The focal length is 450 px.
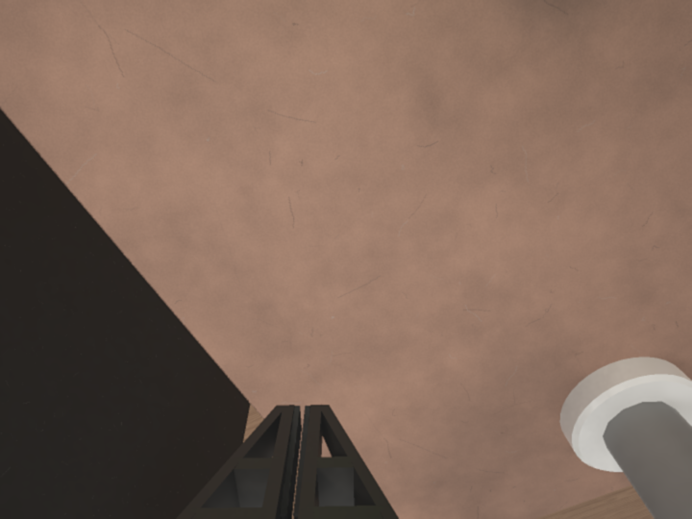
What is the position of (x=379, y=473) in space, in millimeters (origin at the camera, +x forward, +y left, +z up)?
(339, -25, -161)

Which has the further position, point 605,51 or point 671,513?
point 671,513

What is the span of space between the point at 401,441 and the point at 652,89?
263mm

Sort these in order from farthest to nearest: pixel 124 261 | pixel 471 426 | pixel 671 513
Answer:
pixel 124 261 → pixel 471 426 → pixel 671 513

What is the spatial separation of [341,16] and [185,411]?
50.7cm

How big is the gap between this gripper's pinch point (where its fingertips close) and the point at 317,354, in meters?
0.19

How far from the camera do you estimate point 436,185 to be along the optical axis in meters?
0.24

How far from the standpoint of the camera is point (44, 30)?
7.83 inches

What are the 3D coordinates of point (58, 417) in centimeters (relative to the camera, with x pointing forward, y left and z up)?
(40.0, 25.5, -14.0)

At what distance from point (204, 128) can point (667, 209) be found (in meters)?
0.26

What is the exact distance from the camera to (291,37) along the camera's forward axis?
20.5cm

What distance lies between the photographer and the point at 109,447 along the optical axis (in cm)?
43.5

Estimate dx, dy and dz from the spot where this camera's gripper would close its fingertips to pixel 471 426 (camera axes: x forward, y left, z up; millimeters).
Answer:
(221, -99, -84)

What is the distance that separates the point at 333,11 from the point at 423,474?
31.5 centimetres

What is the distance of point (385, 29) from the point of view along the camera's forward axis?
0.21m

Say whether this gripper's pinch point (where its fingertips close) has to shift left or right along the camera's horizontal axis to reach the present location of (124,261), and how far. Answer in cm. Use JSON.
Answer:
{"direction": "left", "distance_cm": 27.8}

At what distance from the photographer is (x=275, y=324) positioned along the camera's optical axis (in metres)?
0.28

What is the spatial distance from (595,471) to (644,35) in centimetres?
30.9

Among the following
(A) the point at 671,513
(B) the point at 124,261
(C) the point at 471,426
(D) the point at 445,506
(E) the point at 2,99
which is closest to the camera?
(E) the point at 2,99

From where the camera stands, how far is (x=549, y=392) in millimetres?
311

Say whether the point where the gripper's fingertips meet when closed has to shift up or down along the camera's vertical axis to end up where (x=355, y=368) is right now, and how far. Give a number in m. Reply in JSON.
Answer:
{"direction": "down", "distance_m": 0.036}

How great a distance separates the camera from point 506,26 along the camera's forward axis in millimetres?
208

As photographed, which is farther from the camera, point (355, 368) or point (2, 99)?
point (355, 368)

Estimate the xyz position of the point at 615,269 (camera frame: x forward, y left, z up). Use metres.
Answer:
(0.269, -0.161, -0.006)

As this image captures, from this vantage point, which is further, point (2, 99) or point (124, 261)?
point (124, 261)

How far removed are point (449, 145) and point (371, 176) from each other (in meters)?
0.04

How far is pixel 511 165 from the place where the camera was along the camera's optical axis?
0.24 meters
